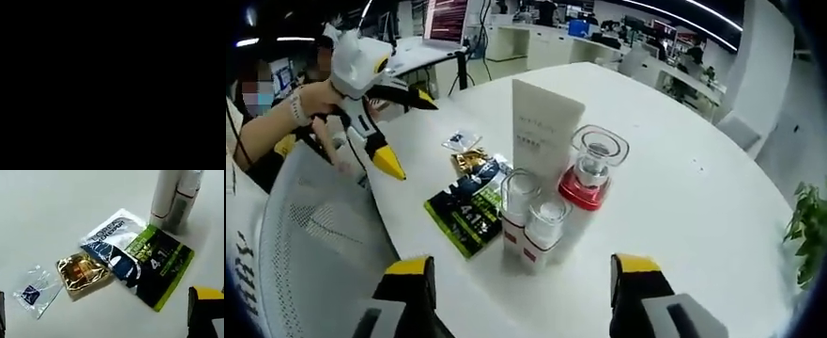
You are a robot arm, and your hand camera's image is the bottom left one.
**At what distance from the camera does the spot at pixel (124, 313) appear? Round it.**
I'd say 7 inches.

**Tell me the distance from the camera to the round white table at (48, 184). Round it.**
Roughly 13 inches.

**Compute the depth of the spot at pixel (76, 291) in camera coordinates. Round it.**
Around 8 inches.

